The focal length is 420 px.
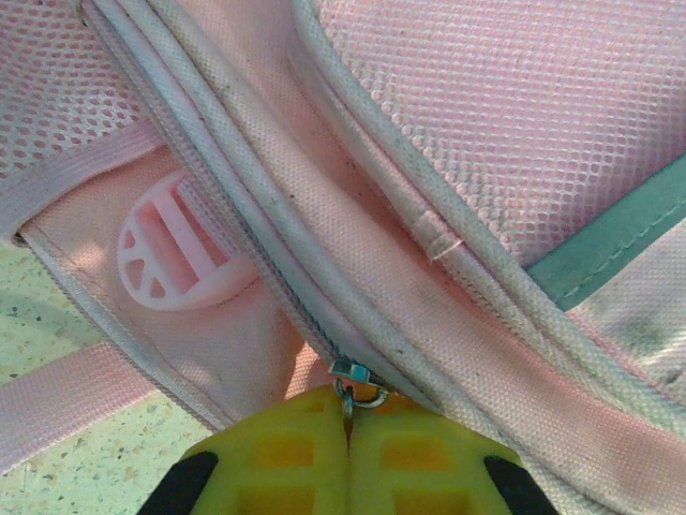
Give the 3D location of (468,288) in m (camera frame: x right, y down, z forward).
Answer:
(0.027, 0.007, 0.090)

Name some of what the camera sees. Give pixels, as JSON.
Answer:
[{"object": "round pink buckle", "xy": [172, 252]}]

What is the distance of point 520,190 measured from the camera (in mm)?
95

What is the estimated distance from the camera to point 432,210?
0.294 feet

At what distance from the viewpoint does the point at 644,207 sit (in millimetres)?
94

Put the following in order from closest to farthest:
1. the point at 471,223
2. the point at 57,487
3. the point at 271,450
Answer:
the point at 271,450 → the point at 471,223 → the point at 57,487

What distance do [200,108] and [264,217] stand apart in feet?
0.090

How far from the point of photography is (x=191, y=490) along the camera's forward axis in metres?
0.055

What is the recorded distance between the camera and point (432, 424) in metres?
0.072

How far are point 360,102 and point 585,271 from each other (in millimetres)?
62

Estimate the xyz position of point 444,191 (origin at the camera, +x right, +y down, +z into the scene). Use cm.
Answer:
(2.2, -1.4, 8.9)

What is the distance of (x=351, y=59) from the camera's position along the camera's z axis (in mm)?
94

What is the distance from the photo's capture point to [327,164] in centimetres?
9.5

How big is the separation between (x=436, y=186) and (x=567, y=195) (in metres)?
0.033

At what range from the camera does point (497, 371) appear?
8.9 cm

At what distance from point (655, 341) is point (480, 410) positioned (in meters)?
0.040

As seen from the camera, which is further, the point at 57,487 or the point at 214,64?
the point at 57,487

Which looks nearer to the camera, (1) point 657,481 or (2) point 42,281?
(1) point 657,481
